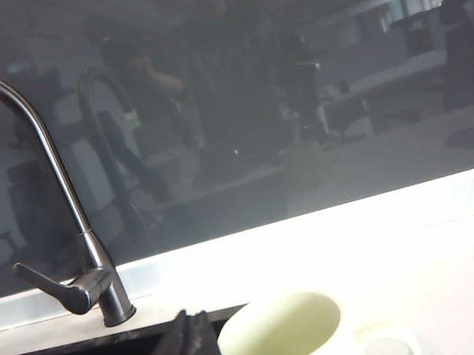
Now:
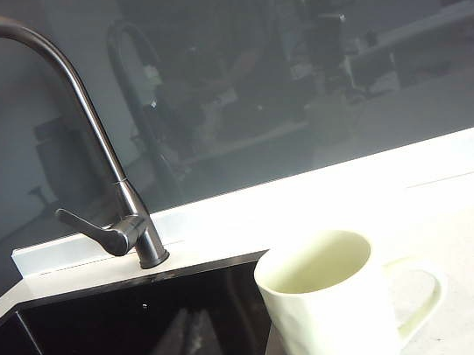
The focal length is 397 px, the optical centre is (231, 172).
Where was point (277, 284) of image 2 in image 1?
out of view
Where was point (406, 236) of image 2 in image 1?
[383, 290]
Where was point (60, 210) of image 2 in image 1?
[18, 265]
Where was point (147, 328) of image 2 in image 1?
out of view
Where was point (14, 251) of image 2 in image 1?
out of view
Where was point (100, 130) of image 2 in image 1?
[65, 179]
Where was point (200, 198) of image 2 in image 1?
[171, 247]
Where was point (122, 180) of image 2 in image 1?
[86, 231]
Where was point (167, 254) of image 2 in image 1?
[134, 309]
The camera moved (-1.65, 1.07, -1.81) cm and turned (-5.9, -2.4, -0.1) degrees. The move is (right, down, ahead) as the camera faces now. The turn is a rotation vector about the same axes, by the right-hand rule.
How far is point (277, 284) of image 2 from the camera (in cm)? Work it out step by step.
Match in image 1: out of view, so can't triangulate
Depth ≈ 30.9 cm
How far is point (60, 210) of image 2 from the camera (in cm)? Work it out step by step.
Match in image 1: (18, 265)
Lens distortion: small
Without the rotation = (18, 265) rotated by (5.9, 2.4, 0.1) degrees = (42, 221)
Disparity in x = 42 − 60 = -18 px
Pixels from centre = 42 − 231 = -189 px
Depth = (focal length × move right − pixels from centre × move ahead) / disparity = (397 × (-1.65) − (-189) × (-1.81)) / (-18) = (-655.05 − 342.09) / (-18) = -997.14 / (-18) = 55.4 cm
